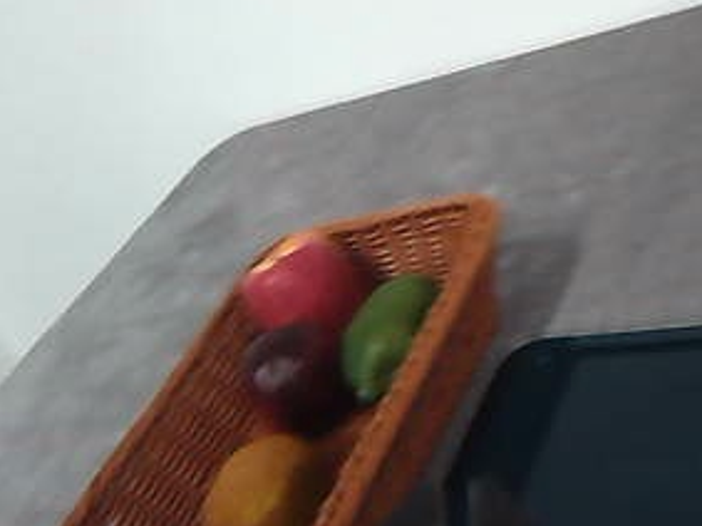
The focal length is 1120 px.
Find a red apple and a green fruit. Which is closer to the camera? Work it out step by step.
Red apple: pixel (308, 279), depth: about 65.4 cm
Green fruit: pixel (378, 338), depth: about 59.0 cm
Depths: 59.0 < 65.4
Closer: green fruit
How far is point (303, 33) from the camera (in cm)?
101.3
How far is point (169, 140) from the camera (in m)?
1.169
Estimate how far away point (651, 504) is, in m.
0.482
